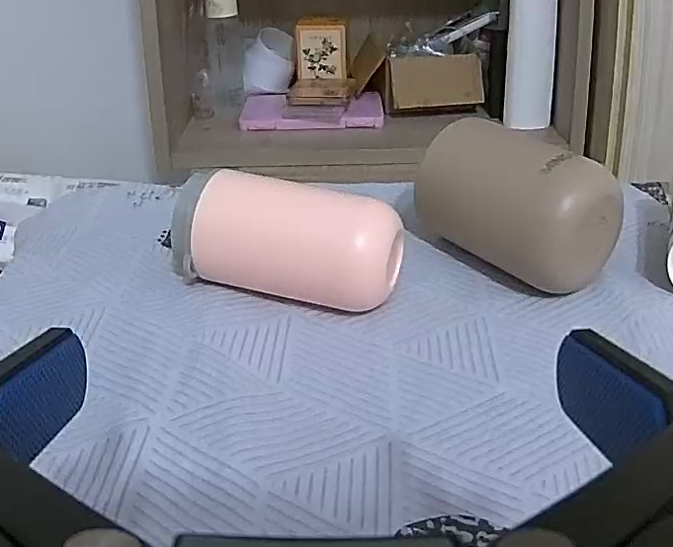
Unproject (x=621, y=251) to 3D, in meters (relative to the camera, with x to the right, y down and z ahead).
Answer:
(0.178, -0.010, 0.438)

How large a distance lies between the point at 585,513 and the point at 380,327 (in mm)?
310

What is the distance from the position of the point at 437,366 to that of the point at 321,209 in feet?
0.324

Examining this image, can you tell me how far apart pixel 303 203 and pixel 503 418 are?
0.149m

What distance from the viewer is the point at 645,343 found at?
0.357 m

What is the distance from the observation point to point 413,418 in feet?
1.044

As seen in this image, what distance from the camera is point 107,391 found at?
33.4 cm

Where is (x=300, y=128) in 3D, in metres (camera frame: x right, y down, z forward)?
(-0.043, -0.173, 0.871)

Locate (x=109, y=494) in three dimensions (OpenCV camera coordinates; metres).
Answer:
(-0.089, 0.090, 0.275)

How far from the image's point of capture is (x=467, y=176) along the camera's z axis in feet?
1.317

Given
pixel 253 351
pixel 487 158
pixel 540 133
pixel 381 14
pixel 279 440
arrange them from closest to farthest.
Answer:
pixel 279 440 < pixel 253 351 < pixel 487 158 < pixel 540 133 < pixel 381 14

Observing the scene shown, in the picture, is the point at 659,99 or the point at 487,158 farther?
the point at 659,99

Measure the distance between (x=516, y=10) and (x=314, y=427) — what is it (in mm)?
645

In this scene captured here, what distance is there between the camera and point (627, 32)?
688 mm

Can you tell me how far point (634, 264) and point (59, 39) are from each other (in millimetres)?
998

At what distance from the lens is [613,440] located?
12.1 cm

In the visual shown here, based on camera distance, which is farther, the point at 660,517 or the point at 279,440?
the point at 279,440

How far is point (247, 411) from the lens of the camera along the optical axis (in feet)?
1.058

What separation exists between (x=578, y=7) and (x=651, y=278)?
45.0 cm

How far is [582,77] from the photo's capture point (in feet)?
2.567

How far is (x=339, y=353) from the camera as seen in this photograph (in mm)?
360

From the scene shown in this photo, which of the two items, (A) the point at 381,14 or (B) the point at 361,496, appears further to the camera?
(A) the point at 381,14

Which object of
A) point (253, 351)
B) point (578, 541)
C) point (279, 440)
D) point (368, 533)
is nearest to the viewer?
point (578, 541)
